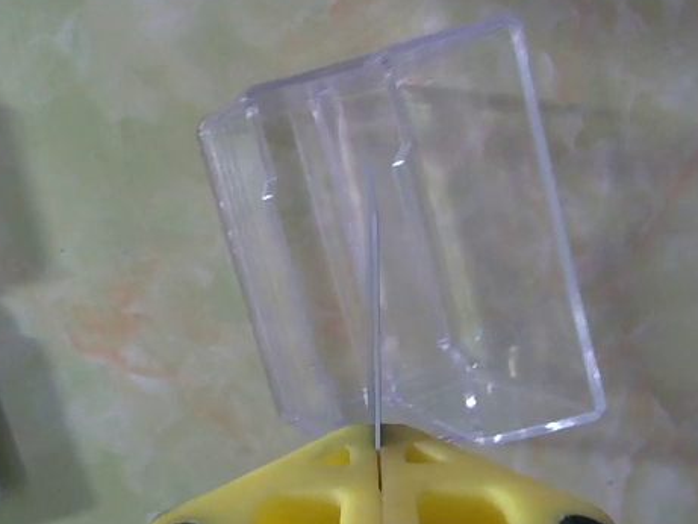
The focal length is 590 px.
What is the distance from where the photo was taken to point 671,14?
0.204m

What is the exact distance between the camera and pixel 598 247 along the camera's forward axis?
212 millimetres

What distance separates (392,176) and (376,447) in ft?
0.423

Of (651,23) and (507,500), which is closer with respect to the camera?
(507,500)

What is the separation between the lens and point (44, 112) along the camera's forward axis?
0.182m

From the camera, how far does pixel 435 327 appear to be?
0.208 m

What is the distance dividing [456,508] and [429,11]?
0.166 meters

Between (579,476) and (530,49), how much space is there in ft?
0.517

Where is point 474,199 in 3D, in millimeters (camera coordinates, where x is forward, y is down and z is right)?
(204, -22, 44)

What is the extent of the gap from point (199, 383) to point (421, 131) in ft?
0.370

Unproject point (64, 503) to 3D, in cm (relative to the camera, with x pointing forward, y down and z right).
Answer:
(19.9, 7.8, -9.3)

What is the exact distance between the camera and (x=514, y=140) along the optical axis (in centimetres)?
20.2

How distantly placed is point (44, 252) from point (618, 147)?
19.8 cm

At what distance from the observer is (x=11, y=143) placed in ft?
0.596

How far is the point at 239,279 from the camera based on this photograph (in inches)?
7.74

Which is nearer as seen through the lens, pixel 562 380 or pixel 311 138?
pixel 311 138

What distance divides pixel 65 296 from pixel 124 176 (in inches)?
1.67

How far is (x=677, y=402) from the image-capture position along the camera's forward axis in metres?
0.224

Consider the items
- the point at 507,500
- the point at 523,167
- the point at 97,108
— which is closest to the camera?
the point at 507,500

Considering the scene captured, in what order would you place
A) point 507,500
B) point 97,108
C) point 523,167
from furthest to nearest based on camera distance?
point 523,167 > point 97,108 > point 507,500

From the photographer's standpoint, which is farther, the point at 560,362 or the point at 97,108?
the point at 560,362

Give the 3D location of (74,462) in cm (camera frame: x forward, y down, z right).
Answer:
(19.8, 6.5, -8.9)

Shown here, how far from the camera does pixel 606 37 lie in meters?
0.202
